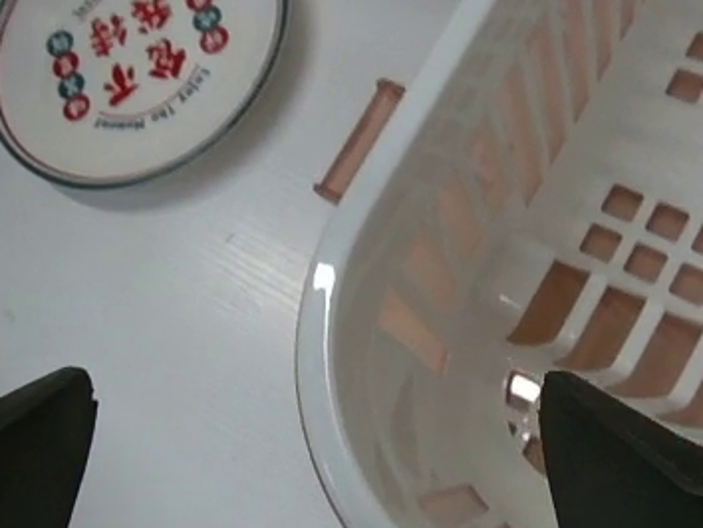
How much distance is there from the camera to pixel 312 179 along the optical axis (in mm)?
422

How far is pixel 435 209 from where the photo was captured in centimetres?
26.2

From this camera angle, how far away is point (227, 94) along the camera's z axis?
0.448 metres

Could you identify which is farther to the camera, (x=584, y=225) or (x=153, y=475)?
(x=153, y=475)

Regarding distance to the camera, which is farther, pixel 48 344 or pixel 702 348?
pixel 48 344

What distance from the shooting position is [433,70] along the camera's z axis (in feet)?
0.775

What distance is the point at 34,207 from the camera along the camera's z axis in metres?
0.467

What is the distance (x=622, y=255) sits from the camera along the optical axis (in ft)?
1.179

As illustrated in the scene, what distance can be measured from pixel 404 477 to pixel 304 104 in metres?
0.260

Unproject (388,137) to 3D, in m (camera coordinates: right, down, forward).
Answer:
(0.011, -0.038, 0.235)

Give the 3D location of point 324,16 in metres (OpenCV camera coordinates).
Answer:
(-0.015, -0.141, 0.449)

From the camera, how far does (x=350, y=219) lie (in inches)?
9.05

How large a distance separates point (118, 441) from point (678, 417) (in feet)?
0.909

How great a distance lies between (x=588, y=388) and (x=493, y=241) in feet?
0.642

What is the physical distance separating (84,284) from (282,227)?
4.81 inches

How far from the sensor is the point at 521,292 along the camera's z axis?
0.326 meters

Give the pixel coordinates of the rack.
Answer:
(463,54)

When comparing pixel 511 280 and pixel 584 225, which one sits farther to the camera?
pixel 584 225
